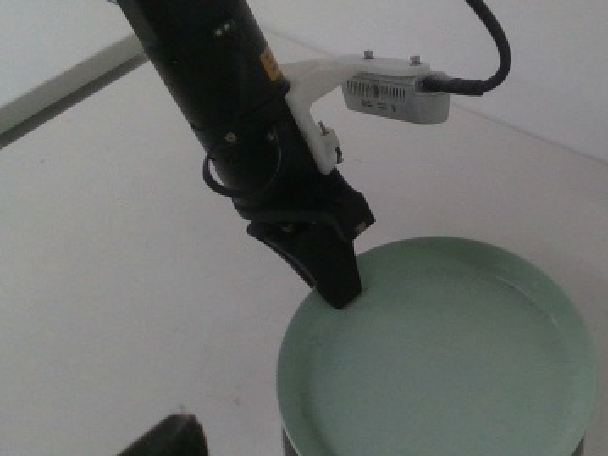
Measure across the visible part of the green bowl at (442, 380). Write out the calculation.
Actual size ≈ 18.6 cm
Edge pixels: (278, 379), (595, 379)
Apparent size = 595 − 278 = 317 px
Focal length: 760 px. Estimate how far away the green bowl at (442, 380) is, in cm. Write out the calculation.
Depth = focal length × actual size / apparent size = 760 × 18.6 / 317 = 44.6 cm
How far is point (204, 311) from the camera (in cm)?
56.5
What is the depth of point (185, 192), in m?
0.655
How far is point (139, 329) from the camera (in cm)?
55.6
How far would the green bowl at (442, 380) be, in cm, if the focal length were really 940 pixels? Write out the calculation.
Depth = focal length × actual size / apparent size = 940 × 18.6 / 317 = 55.2 cm
